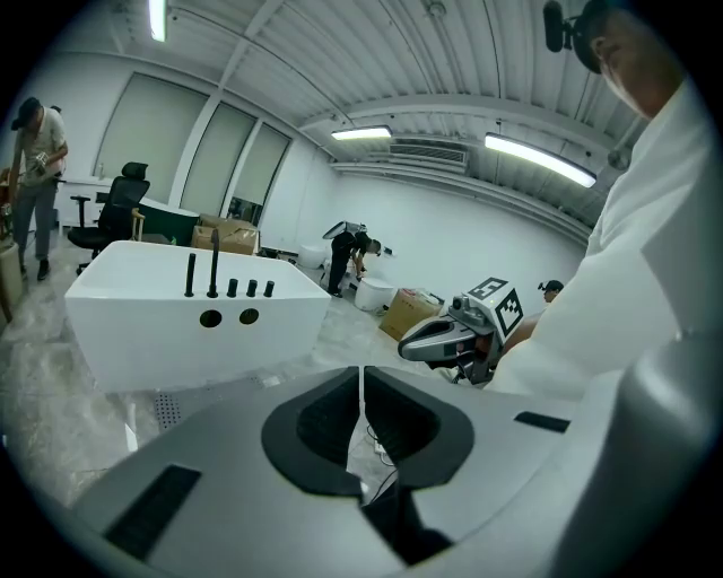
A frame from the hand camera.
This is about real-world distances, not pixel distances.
| distance from point (420, 268) to point (349, 301) | 4.6 ft. |
| which nearer point (420, 268) or point (324, 312) | Point (324, 312). |
| point (313, 325) depth from viewpoint | 4.1 ft. |
| nearer of point (277, 374) and point (308, 140) | Point (277, 374). |
| depth to point (365, 187) | 11.9 ft. |
